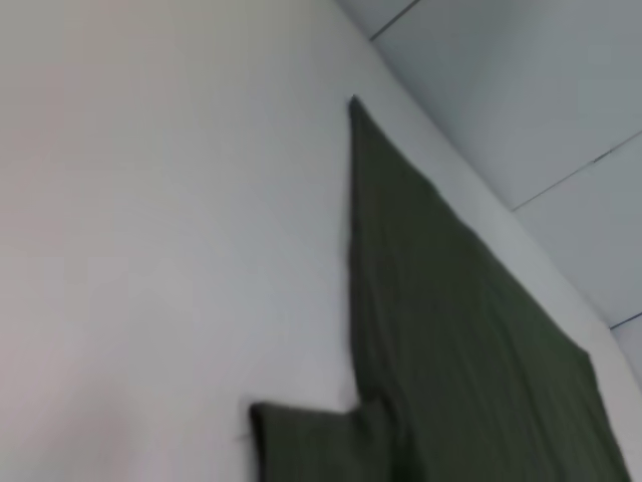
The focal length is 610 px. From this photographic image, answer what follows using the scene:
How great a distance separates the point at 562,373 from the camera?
723mm

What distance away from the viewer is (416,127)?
2.808ft

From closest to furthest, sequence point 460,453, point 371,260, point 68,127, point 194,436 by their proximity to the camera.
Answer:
1. point 194,436
2. point 68,127
3. point 460,453
4. point 371,260

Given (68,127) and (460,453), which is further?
(460,453)

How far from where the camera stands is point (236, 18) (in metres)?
0.539

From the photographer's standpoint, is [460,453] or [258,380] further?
[460,453]

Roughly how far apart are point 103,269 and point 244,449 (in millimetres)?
94

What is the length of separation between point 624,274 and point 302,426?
987 mm

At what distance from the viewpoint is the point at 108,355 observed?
228 mm

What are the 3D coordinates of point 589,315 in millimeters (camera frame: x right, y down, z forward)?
(487, 126, 1091)

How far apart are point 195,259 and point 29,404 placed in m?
0.120

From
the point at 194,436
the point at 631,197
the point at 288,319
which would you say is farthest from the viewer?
the point at 631,197

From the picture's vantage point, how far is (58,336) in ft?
0.707

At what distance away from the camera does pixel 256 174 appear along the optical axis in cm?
40.4

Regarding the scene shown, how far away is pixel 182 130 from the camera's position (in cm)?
36.0

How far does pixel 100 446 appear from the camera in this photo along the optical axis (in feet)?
0.672

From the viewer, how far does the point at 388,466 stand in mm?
329

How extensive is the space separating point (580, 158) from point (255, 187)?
75.2 cm

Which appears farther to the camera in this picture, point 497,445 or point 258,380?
point 497,445

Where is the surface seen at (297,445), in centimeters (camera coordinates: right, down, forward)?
(-0.8, 9.3, 28.3)

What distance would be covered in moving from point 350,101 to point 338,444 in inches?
17.58

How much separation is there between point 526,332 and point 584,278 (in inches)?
19.04

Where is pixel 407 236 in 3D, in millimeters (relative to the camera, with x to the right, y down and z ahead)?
(87, -8, 570)
